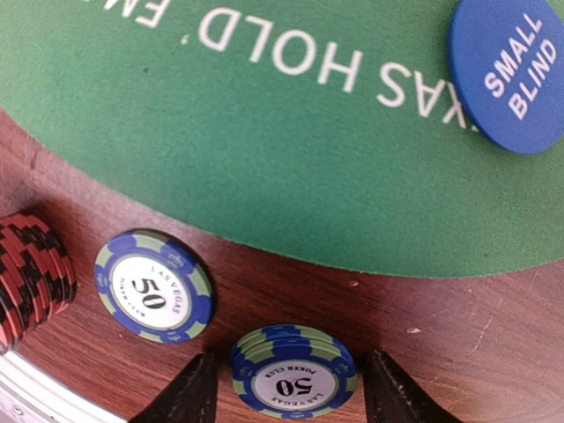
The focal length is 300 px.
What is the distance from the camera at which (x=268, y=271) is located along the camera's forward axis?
3.17 inches

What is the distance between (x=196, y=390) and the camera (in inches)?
2.70

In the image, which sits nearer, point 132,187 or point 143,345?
point 132,187

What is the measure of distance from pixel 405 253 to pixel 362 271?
1.3 centimetres

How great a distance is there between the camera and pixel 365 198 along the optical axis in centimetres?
7.1

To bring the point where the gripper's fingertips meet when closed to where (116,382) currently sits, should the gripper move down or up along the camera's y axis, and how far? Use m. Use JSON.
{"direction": "down", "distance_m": 0.021}

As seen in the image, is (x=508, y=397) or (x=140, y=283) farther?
(x=508, y=397)

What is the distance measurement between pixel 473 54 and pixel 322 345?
0.286ft

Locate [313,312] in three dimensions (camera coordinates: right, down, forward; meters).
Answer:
(0.008, 0.030, 0.085)

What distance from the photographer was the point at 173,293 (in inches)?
3.15

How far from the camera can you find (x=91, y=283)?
3.32 inches

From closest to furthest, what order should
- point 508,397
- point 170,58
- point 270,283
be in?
1. point 170,58
2. point 270,283
3. point 508,397

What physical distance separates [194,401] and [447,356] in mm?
89

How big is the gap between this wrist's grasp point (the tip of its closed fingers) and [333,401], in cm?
1.8

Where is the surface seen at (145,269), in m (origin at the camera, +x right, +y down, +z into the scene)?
(-0.040, 0.017, 0.078)

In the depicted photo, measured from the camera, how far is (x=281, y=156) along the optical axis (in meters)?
0.068

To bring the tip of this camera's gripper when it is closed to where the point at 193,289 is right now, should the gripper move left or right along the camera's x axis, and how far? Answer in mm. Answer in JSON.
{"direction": "left", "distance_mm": 28}

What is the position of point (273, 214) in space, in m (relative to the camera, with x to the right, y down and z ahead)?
(-0.003, 0.001, 0.073)

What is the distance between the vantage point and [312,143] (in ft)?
0.221

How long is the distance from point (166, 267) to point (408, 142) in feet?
0.233

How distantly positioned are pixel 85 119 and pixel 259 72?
48mm

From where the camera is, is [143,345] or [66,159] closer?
[66,159]

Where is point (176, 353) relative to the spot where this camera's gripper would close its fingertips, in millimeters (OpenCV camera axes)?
(-40, -4, 0)

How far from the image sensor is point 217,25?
59mm

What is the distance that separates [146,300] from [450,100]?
0.330 feet

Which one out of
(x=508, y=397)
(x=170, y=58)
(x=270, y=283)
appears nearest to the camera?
(x=170, y=58)

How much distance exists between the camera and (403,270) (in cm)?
7.7
